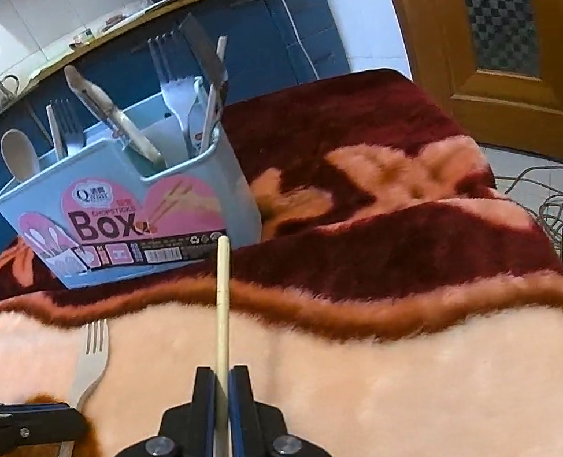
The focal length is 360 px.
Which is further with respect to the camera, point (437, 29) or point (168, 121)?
point (437, 29)

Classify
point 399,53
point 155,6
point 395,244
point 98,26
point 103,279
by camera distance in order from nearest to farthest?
1. point 395,244
2. point 103,279
3. point 155,6
4. point 98,26
5. point 399,53

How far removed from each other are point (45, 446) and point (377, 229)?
242mm

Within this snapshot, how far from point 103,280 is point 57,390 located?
0.100 metres

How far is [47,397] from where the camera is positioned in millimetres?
178

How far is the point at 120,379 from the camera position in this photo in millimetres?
176

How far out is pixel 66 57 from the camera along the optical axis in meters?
0.626

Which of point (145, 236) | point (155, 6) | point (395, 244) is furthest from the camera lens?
point (155, 6)

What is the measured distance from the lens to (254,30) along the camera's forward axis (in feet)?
3.455

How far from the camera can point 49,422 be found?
13.2 cm

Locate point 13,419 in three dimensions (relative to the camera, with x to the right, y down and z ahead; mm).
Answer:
(-126, 88, 114)

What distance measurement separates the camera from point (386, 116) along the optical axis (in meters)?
0.327

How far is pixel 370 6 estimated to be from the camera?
1.225 metres

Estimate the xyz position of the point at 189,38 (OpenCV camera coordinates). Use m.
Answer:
(-0.039, -0.092, 0.147)

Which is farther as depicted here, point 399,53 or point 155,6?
point 399,53

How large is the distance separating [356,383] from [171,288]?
0.458 ft

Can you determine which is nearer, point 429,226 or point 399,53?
point 429,226

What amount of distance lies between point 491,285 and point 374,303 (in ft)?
0.209

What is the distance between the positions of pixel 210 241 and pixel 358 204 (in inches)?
4.38

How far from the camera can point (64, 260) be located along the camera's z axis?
248 mm

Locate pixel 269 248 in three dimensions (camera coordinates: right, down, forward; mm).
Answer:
(-8, 12, 225)

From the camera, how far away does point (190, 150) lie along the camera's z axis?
25.2 cm

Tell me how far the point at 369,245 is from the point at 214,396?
0.434 feet
